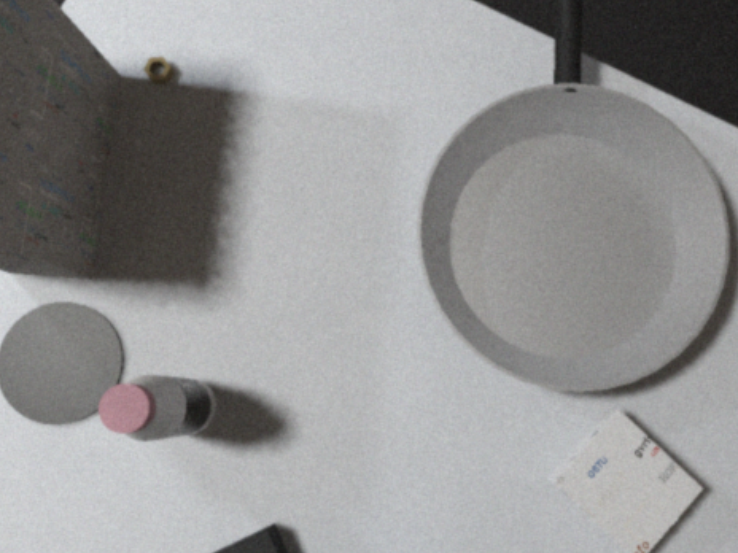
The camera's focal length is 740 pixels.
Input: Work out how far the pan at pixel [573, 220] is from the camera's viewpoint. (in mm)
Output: 596
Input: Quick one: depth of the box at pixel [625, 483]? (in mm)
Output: 536
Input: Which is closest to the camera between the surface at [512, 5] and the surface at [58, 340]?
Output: surface at [58, 340]
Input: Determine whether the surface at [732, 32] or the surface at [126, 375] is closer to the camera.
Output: surface at [126, 375]
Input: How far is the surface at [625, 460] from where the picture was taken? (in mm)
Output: 539
